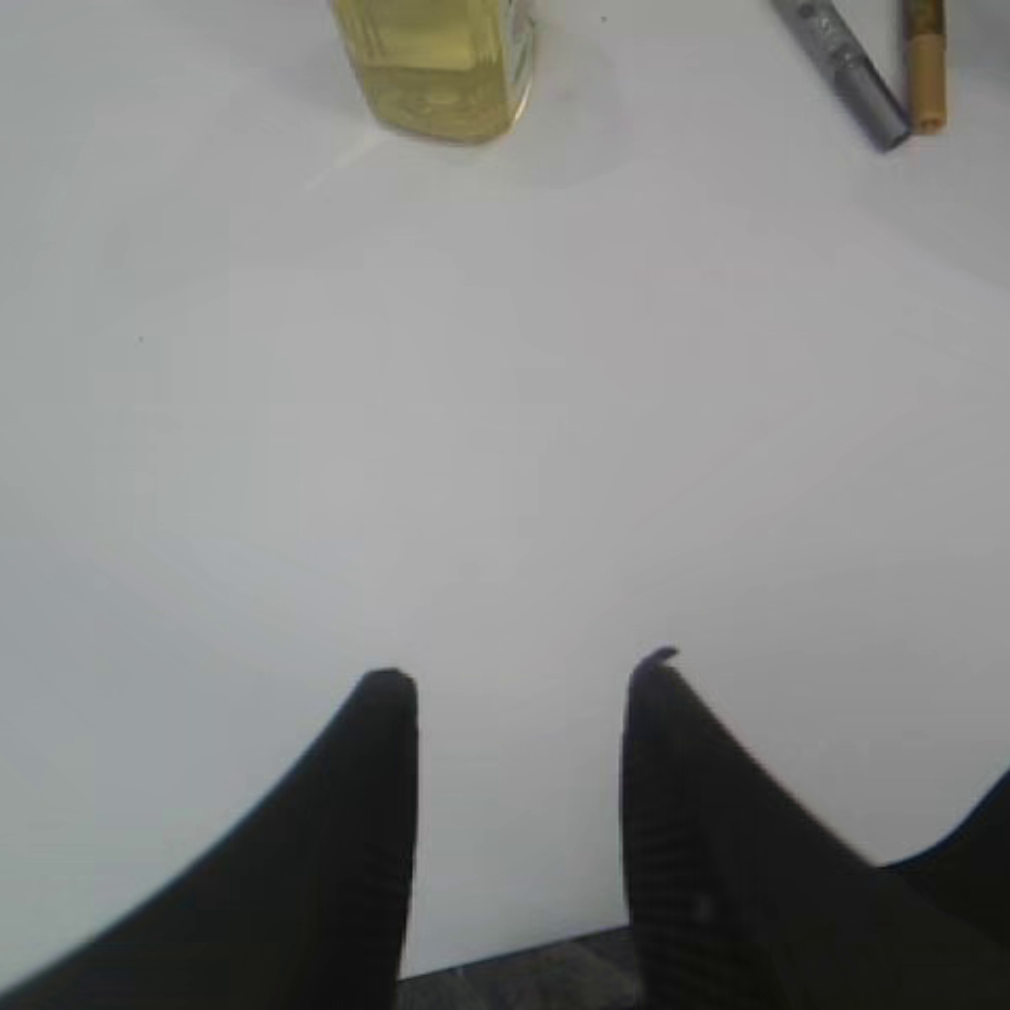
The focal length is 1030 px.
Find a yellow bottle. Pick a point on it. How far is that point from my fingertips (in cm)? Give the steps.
Where the fingertips would meet: at (519, 742), depth ~ 12.0 cm
Yellow bottle: at (440, 64), depth ~ 35.1 cm
Ahead = object depth - fingertip depth = 35.1 - 12.0 = 23.1 cm
Right of the fingertips ~ -2.2 cm
Down from the fingertips ~ -16.8 cm
Straight-line distance = sqrt(ahead**2 + right**2 + down**2) = sqrt(23.1**2 + (-2.2)**2 + (-16.8)**2) = 28.6 cm
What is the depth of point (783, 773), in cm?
34.4
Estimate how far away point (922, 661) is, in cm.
34.6
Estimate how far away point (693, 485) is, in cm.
36.2
